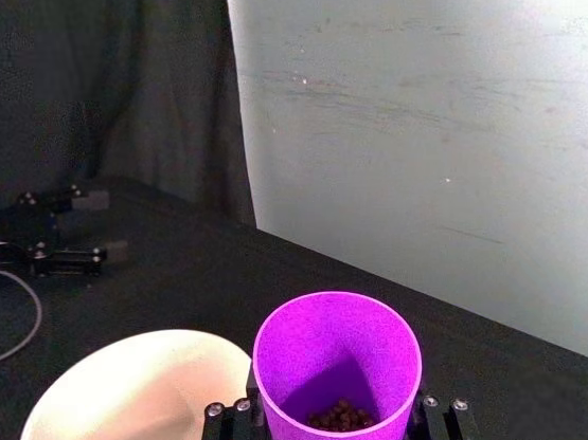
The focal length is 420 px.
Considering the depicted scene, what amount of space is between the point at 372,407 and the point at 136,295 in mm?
386

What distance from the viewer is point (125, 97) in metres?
0.849

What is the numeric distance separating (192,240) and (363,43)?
1.511 ft

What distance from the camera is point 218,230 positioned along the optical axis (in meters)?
0.631

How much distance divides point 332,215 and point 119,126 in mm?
483

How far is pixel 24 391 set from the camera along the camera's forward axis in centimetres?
36.0

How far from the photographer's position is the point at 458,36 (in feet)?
2.086

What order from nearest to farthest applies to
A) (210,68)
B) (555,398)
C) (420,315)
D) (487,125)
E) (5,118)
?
(555,398)
(420,315)
(487,125)
(5,118)
(210,68)

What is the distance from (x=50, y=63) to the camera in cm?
75.7

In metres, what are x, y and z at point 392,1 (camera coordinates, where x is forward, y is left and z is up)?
(0.684, -0.164, 0.364)

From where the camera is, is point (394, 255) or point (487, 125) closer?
point (487, 125)

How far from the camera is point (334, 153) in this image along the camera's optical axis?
855 mm

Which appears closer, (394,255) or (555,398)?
(555,398)

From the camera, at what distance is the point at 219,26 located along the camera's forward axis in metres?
0.821

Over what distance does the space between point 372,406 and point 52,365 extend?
344 millimetres

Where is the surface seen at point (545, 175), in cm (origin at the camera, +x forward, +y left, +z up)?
(61.9, -38.1, 6.8)

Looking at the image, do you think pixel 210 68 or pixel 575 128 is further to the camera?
pixel 210 68

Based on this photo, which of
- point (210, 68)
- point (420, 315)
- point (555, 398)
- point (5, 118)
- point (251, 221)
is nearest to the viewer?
point (555, 398)

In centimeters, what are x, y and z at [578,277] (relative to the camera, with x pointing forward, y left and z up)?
(63.5, -44.5, -9.0)

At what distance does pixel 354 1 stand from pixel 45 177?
664 mm

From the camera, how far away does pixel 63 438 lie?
0.254 metres

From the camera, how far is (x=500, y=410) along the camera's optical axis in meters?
0.334

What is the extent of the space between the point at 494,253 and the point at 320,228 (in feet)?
1.228
